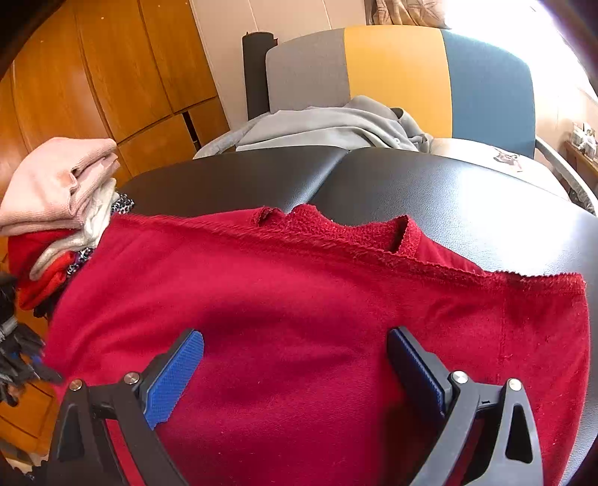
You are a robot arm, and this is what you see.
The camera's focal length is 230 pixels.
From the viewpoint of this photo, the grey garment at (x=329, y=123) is 585 millimetres away.
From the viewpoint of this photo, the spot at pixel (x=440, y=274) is 110 millimetres away.
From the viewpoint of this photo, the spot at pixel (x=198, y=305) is 136 millimetres away.
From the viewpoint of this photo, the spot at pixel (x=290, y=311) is 120 millimetres away.
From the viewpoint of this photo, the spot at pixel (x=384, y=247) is 156 millimetres away.
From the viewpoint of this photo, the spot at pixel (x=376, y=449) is 69 millimetres away.
